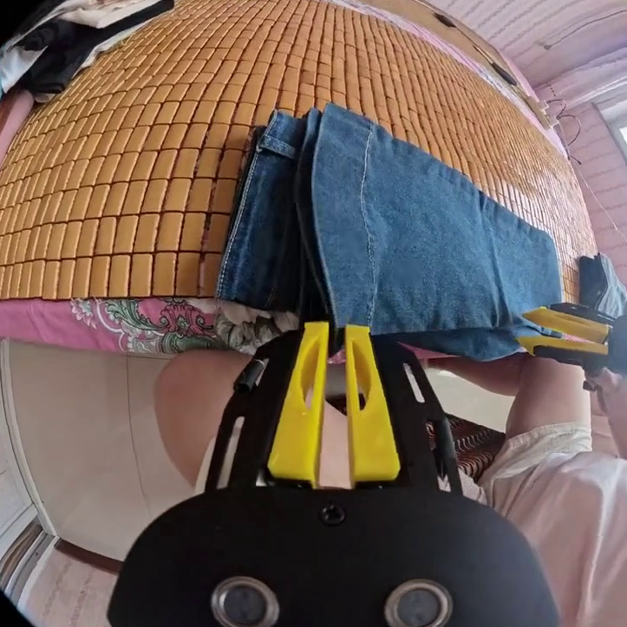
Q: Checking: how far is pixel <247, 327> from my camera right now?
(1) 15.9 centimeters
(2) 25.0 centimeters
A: (2) 25.0 centimeters
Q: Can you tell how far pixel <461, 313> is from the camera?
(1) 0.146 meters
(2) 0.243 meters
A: (2) 0.243 meters
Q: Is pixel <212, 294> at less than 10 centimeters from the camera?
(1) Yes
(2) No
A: (2) No
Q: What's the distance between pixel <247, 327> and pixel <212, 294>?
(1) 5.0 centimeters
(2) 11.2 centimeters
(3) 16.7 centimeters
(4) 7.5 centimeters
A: (1) 5.0 centimeters
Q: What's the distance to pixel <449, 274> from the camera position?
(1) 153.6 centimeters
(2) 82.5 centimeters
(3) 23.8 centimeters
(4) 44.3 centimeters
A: (3) 23.8 centimeters
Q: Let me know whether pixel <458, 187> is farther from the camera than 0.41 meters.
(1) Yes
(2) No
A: (2) No
